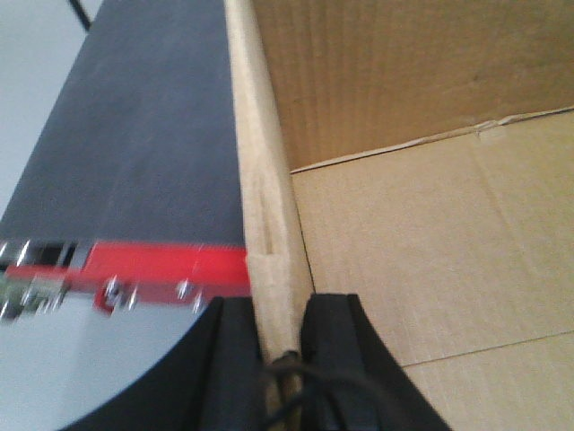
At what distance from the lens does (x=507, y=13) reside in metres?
0.239

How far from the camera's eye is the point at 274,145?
133 mm

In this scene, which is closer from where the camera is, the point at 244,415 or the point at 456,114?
the point at 244,415

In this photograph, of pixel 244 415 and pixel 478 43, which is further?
pixel 478 43

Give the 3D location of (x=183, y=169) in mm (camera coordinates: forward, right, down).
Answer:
(560, -117, -34)

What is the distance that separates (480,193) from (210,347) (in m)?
0.278

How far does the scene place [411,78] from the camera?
0.278 m

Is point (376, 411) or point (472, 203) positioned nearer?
point (376, 411)

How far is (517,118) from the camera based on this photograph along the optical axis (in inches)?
13.02

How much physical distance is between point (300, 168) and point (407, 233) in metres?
0.092

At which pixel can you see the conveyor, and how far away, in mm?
[144,134], 607 mm

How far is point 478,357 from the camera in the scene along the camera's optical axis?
269 mm

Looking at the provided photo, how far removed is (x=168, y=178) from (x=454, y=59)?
378mm

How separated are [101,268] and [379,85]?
1.200ft

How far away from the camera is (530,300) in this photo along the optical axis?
11.02 inches

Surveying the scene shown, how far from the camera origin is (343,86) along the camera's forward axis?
0.892 feet

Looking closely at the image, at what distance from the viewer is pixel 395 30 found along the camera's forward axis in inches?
9.45

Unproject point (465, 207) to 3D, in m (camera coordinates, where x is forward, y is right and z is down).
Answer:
(0.312, 0.133, 0.008)
